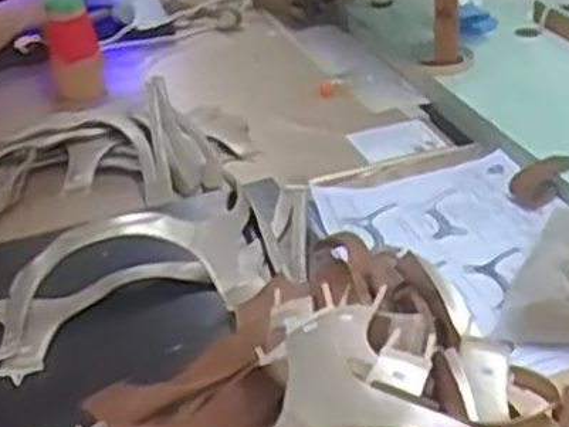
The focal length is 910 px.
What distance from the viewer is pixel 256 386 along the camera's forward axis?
0.49m

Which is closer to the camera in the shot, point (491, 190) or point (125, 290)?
point (125, 290)

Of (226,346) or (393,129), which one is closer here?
(226,346)

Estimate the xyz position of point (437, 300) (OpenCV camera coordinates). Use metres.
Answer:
(0.084, 0.048, 0.496)

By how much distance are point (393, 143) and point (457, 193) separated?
123 millimetres

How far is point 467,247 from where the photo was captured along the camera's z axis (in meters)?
0.76

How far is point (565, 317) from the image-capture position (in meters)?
0.63

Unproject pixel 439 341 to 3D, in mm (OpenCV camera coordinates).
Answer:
(82, 68, 480)

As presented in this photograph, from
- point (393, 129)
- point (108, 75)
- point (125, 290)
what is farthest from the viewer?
point (108, 75)

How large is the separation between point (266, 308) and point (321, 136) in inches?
16.85

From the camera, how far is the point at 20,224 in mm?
868

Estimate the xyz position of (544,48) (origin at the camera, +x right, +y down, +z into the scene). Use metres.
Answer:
(0.322, -0.204, 1.108)

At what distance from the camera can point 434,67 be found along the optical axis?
40.41 inches

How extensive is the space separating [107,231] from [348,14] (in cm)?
66.1

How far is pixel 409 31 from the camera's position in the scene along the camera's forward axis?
121.7cm

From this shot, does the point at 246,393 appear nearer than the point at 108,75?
Yes

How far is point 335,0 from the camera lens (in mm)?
1256

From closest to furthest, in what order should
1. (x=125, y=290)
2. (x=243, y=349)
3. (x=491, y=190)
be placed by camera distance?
(x=243, y=349) < (x=125, y=290) < (x=491, y=190)

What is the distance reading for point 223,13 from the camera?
4.406 feet

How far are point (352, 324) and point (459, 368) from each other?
0.203ft

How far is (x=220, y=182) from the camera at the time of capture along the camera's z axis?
86.7 cm

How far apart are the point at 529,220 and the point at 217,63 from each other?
1.732 feet

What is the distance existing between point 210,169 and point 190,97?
24.0 cm
